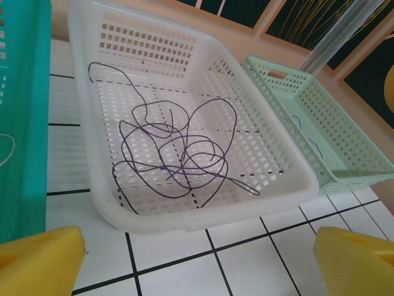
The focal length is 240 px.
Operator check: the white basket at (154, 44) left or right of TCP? left
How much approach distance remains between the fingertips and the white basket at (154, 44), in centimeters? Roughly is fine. about 39 cm
